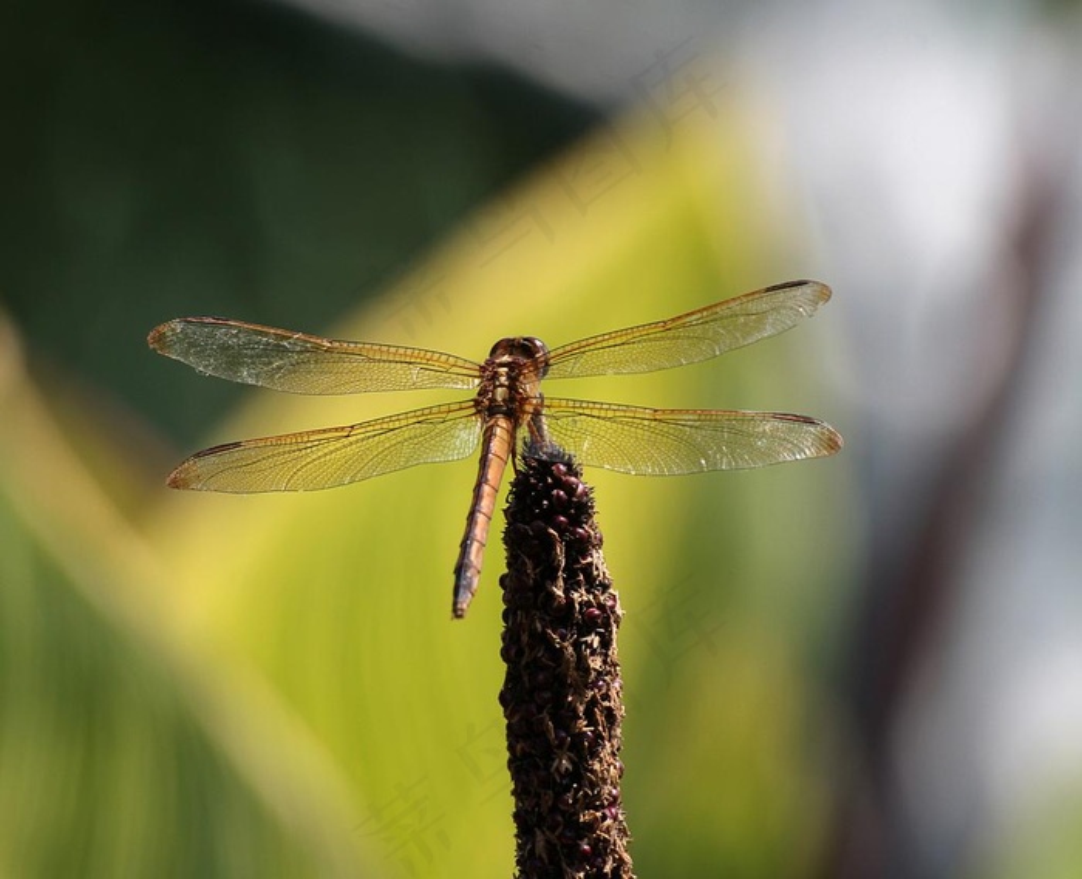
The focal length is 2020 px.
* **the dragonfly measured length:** 0.070 m
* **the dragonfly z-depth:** 0.212 m
